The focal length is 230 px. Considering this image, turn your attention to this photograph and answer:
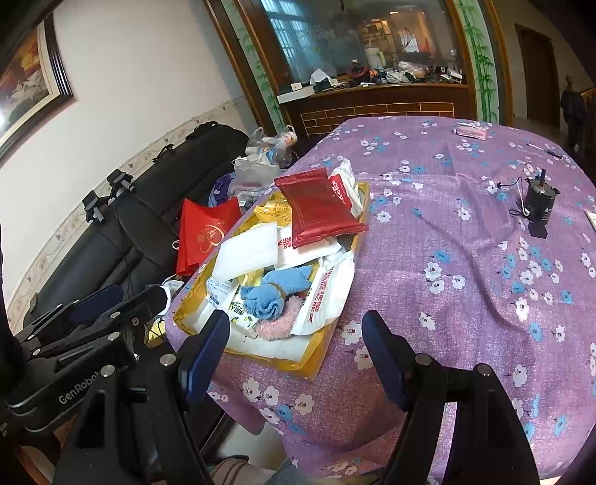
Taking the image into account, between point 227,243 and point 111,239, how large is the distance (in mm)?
904

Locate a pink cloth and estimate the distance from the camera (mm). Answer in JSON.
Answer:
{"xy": [279, 326], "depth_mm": 212}

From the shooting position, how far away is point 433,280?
0.730ft

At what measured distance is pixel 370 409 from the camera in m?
0.152

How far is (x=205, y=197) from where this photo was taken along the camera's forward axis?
3.823ft

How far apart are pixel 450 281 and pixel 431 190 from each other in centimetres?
18.1

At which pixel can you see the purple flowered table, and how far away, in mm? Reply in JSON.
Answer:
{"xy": [466, 260], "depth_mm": 221}

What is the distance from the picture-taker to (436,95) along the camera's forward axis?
0.824 m

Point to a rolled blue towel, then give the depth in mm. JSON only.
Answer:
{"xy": [272, 291], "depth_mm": 207}

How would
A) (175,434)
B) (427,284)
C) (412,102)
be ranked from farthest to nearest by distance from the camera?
(412,102) → (427,284) → (175,434)

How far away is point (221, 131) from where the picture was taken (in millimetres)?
1273

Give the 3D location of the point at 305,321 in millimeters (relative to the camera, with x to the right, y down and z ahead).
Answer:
(9, 59, 196)

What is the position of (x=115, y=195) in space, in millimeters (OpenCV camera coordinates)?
(-920, -296, 887)

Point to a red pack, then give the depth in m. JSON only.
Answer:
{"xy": [320, 209], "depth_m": 0.262}

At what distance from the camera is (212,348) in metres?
0.088

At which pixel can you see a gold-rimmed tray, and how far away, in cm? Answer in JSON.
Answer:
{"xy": [312, 364], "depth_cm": 17.1}

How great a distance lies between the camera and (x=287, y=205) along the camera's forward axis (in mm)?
308

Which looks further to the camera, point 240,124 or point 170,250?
point 240,124

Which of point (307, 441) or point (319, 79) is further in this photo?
point (319, 79)

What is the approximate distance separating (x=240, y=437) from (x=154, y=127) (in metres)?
1.684

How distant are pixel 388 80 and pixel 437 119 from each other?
1.941ft

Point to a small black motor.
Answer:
(536,205)

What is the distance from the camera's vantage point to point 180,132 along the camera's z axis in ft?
3.973
